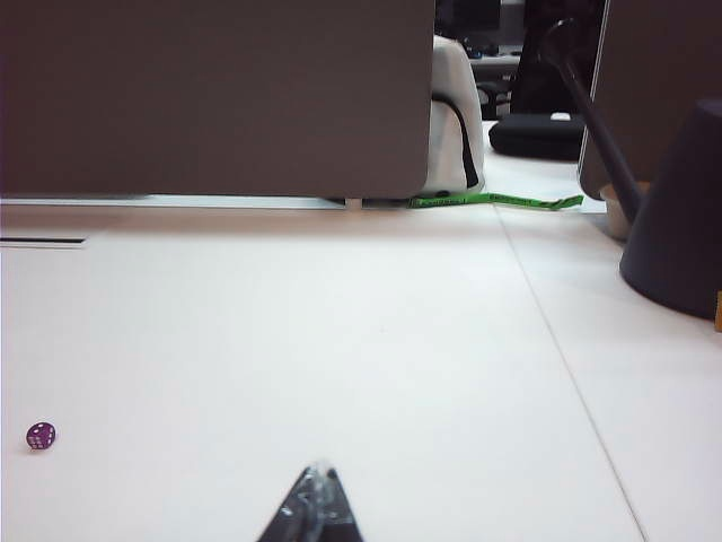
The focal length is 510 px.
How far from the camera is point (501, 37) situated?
3.497 metres

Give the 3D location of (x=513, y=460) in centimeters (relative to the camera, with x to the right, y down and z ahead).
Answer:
(8.8, 11.5, 31.1)

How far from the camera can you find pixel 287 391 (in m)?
0.371

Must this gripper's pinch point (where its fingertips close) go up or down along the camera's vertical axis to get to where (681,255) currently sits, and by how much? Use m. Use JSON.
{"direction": "up", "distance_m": 0.049}

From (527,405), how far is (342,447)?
0.132m

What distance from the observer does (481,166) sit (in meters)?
0.765

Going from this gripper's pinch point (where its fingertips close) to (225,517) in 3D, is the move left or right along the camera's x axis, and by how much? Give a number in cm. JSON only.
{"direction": "left", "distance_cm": 6.8}

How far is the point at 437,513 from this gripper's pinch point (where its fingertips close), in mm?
211

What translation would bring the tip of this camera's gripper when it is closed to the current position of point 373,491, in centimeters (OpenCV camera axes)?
(1.3, 8.9, 19.6)

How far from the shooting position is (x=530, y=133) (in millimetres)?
981

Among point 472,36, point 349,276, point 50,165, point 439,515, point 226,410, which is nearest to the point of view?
point 439,515

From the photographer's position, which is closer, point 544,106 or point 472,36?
point 544,106

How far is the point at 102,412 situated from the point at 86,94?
0.485 m

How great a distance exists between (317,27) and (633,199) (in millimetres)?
409

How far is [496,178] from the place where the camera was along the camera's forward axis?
0.867 metres

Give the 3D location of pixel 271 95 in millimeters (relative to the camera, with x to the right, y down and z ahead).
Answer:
(-122, -220, 651)

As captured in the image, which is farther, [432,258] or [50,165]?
[50,165]

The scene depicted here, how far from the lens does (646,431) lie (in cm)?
33.2

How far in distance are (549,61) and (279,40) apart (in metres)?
0.326

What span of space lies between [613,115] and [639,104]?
3.1cm

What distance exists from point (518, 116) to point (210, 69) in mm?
734

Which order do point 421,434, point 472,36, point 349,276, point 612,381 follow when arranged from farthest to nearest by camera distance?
point 472,36 → point 349,276 → point 612,381 → point 421,434

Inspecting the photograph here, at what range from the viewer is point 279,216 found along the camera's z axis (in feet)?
2.315

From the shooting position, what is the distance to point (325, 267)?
0.558 meters

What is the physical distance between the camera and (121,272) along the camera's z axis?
1.810 ft

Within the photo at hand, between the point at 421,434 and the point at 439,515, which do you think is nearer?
the point at 439,515

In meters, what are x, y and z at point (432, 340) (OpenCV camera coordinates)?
(0.055, 0.059, 0.429)
